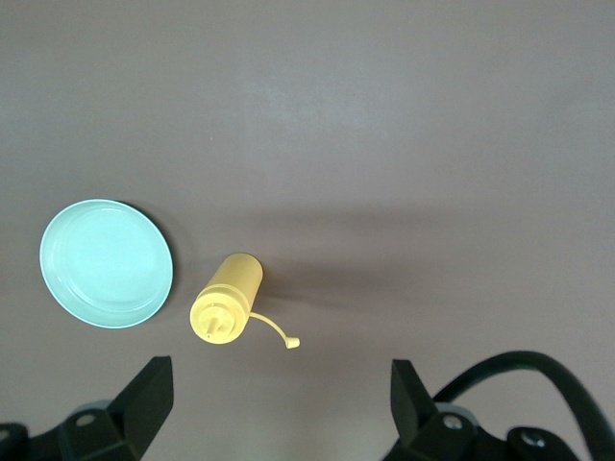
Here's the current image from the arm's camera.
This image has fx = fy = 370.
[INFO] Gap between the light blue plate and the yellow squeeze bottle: 9 centimetres
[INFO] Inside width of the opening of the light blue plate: 18 centimetres
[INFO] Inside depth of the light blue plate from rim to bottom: 2 centimetres
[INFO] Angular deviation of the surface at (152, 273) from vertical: 79 degrees
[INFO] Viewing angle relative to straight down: 12 degrees
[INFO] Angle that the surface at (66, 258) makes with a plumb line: 74 degrees
